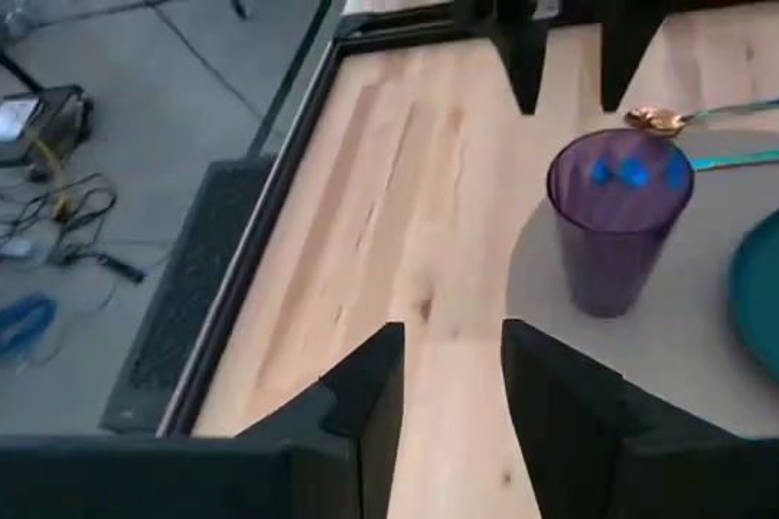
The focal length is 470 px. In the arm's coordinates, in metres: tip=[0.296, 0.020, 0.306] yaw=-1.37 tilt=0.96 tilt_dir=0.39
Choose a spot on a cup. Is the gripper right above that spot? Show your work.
Cup: pixel (618, 216)
Spot straight below the gripper: (529, 506)
Error right in the image ≈ 0.090 m
Error up in the image ≈ 0.168 m
Image right, in the arm's axes = (cos(yaw), sin(yaw)) = (cos(-1.37), sin(-1.37)) = (0.199, -0.980)
Image up, in the arm's axes = (-sin(yaw), cos(yaw)) = (0.980, 0.199)
Move = error right * image right + error up * image up = 0.090 * (0.199, -0.980) + 0.168 * (0.980, 0.199) = (0.183, -0.055) m
Target = tip + move = (0.296, 0.020) + (0.183, -0.055) = (0.479, -0.035) m
Distance to move = sqrt(0.183^2 + (-0.055)^2) = 0.191 m
Lined up (within 0.02 m)? 0.191 >= 0.02, so no
